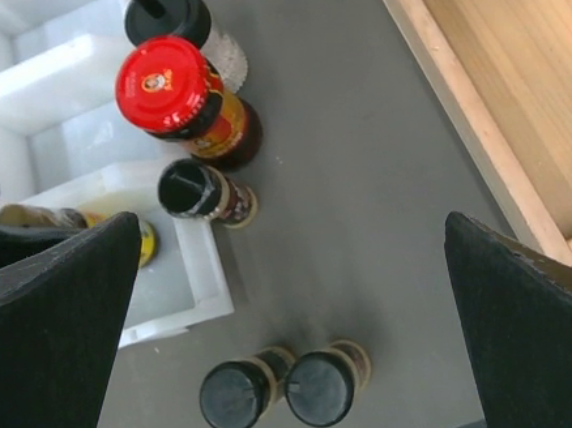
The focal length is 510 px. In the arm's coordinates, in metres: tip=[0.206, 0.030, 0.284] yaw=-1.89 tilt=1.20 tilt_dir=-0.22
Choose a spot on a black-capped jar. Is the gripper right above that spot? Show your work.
Black-capped jar: at (239, 390)
Going straight down, the gripper lands at: (380, 284)
Error right in the picture ~ -0.077 m
Error up in the picture ~ -0.067 m
Picture right, in the arm's axes = (cos(yaw), sin(yaw)) = (cos(-1.89), sin(-1.89)) = (-0.314, -0.949)
Picture up, in the arm's axes = (-sin(yaw), cos(yaw)) = (0.949, -0.314)
Move = error right * picture right + error up * picture up = -0.077 * (-0.314, -0.949) + (-0.067) * (0.949, -0.314) = (-0.039, 0.094) m
Goal = tip + move = (0.206, 0.030) + (-0.039, 0.094) = (0.167, 0.124) m
Distance to move = sqrt((-0.039)**2 + 0.094**2) = 0.102 m
Lined up (within 0.02 m)? 0.102 >= 0.02, so no
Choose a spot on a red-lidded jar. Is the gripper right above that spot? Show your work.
Red-lidded jar: at (171, 94)
Going straight down, the gripper lands at: (380, 284)
Error right in the picture ~ -0.115 m
Error up in the picture ~ 0.112 m
Picture right, in the arm's axes = (cos(yaw), sin(yaw)) = (cos(-1.89), sin(-1.89)) = (-0.314, -0.949)
Picture up, in the arm's axes = (-sin(yaw), cos(yaw)) = (0.949, -0.314)
Move = error right * picture right + error up * picture up = -0.115 * (-0.314, -0.949) + 0.112 * (0.949, -0.314) = (0.142, 0.074) m
Goal = tip + move = (0.206, 0.030) + (0.142, 0.074) = (0.348, 0.104) m
Distance to move = sqrt(0.142**2 + 0.074**2) = 0.160 m
Lined up (within 0.02 m)? 0.160 >= 0.02, so no
